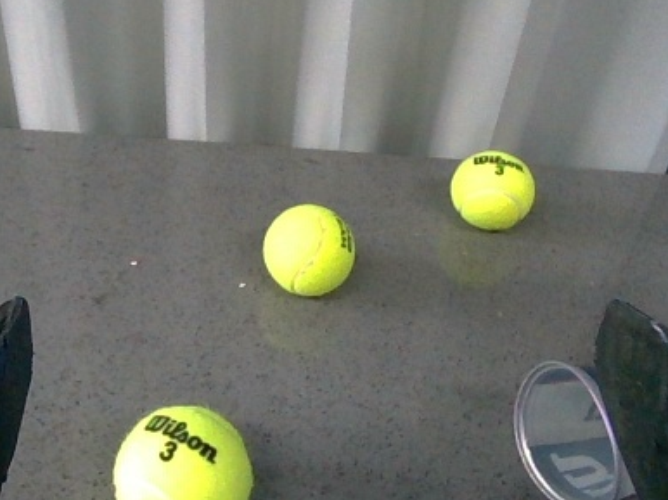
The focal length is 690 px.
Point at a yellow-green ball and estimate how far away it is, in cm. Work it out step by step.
Position in the image: (182, 462)
Opposite edges: (117, 499), (246, 456)
Size in pixels = sqrt((246 - 117)^2 + (499 - 456)^2) = 136 px
Actual size ≈ 6.4 cm
Distance from the camera = focal length * actual size / size in pixels = 690 * 6.4 / 136 = 32.5 cm
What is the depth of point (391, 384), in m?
0.444
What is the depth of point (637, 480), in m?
0.091
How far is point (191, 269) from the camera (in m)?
0.537
